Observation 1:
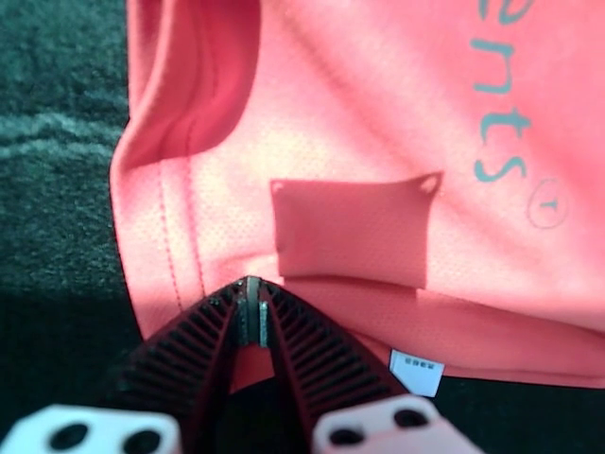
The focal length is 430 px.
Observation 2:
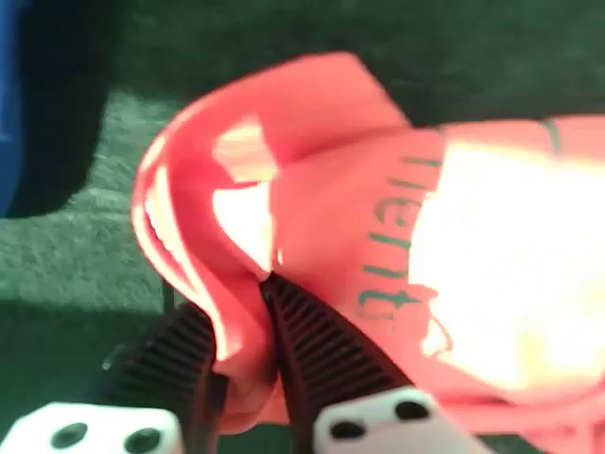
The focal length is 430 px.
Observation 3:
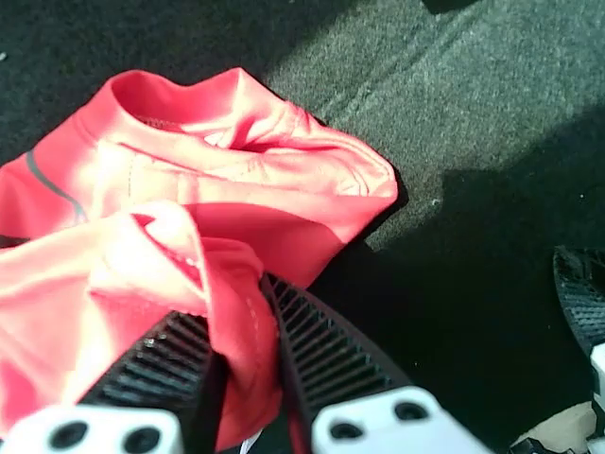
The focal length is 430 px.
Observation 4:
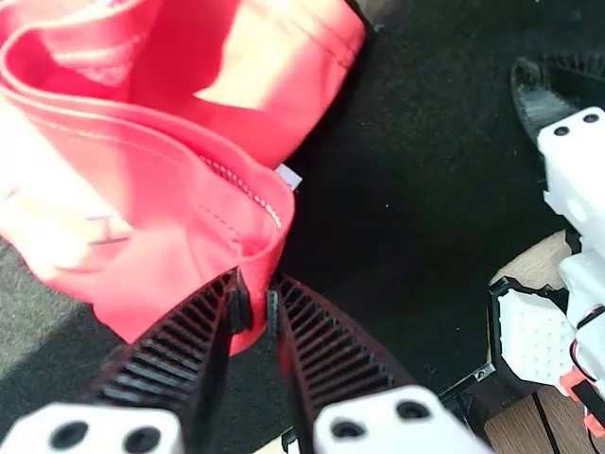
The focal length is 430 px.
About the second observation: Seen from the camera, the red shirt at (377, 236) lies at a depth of 0.131 metres.
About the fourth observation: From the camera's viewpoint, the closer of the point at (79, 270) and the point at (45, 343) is the point at (79, 270).
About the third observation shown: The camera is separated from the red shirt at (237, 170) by 0.162 metres.
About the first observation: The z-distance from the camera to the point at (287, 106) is 0.116 metres.
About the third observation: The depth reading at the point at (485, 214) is 0.186 metres.
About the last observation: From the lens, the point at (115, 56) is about 0.173 metres away.
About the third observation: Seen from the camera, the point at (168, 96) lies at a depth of 0.166 metres.
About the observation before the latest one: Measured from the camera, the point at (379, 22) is 0.167 metres away.
